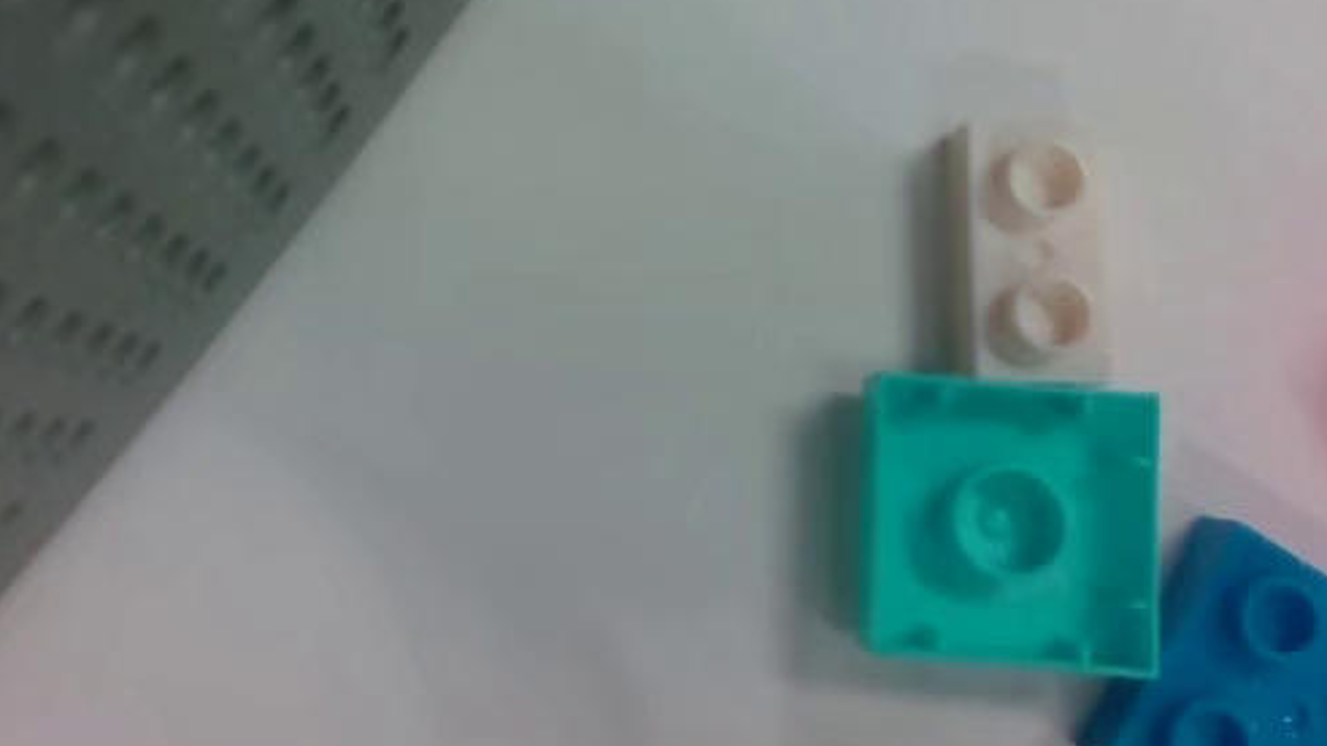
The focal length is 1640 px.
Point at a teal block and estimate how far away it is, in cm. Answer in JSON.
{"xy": [1014, 493], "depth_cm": 19.2}
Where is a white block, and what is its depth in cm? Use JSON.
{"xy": [1025, 182], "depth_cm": 19.6}
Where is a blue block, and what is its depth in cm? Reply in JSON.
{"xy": [1231, 731], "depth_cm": 18.5}
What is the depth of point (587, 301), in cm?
20.4
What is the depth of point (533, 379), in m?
0.20
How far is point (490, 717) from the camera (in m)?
0.20
